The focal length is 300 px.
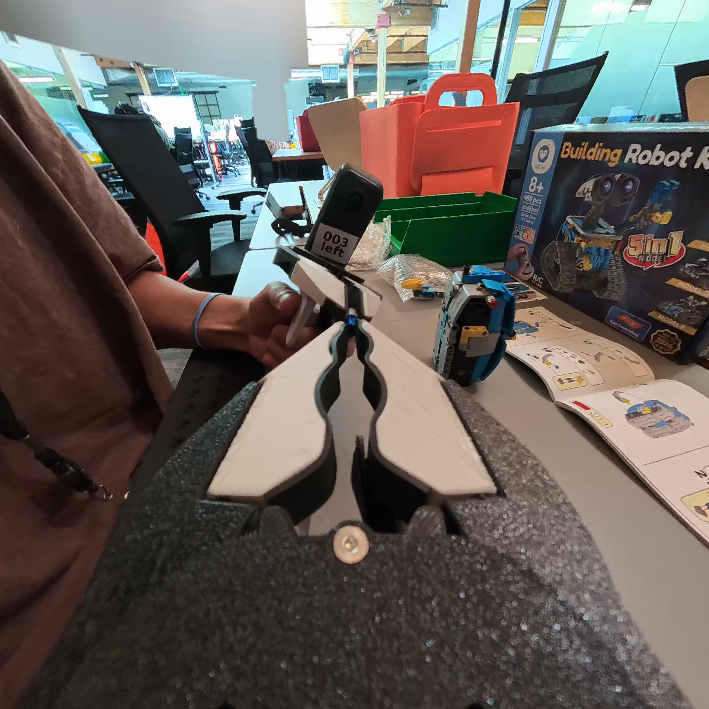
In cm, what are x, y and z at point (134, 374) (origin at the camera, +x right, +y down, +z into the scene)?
(-22.7, 2.1, 30.8)

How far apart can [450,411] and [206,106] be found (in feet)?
22.629

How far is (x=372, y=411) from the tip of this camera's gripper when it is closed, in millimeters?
175

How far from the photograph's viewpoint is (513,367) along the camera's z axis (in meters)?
0.358

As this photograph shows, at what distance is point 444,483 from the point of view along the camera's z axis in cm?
6.5

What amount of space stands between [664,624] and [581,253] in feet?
1.401

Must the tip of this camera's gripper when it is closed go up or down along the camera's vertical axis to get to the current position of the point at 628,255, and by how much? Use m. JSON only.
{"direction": "up", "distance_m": 0.108}

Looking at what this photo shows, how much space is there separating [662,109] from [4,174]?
5.256 metres

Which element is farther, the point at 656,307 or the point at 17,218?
the point at 656,307

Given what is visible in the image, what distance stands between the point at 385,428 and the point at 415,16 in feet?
24.811

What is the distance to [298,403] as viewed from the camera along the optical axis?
0.087 metres

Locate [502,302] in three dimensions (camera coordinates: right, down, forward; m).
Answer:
(0.134, -0.047, 0.270)

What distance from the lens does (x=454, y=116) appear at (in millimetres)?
634

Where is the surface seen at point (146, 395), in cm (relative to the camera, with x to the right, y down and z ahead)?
(-22.5, 4.4, 32.1)

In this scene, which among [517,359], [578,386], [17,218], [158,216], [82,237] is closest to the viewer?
[17,218]

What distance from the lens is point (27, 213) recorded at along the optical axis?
0.234 m

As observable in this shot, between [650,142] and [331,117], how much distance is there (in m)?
1.045

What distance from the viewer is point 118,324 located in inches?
11.29

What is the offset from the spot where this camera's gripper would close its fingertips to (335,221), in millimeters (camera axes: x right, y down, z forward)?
(-16, -107, 120)

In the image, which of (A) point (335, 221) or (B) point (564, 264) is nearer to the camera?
(A) point (335, 221)

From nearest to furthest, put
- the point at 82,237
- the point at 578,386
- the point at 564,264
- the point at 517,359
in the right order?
the point at 82,237
the point at 578,386
the point at 517,359
the point at 564,264

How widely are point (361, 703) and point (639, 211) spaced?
0.502 metres

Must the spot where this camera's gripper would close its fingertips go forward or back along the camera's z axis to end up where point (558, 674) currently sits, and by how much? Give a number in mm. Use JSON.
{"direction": "back", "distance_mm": 114}

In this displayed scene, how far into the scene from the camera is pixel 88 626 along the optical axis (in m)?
0.045

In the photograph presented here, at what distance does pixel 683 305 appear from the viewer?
332 millimetres

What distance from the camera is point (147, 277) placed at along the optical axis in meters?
0.375

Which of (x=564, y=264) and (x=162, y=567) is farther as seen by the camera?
(x=564, y=264)
